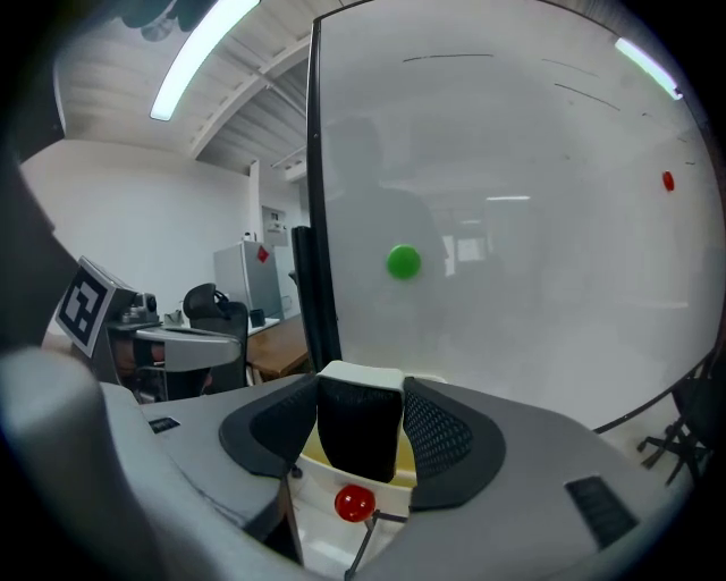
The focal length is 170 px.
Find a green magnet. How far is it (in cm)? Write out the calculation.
Pixel: (403, 263)
Endpoints: (386, 262), (421, 262)
Apparent size = 421 - 386 = 35 px
True size ≈ 3.6 cm
Distance from the camera = focal length * true size / apparent size = 170 * 3.6 / 35 = 17.5 cm
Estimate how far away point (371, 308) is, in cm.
19.4
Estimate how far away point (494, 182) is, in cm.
13.1
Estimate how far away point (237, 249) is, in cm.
186.6
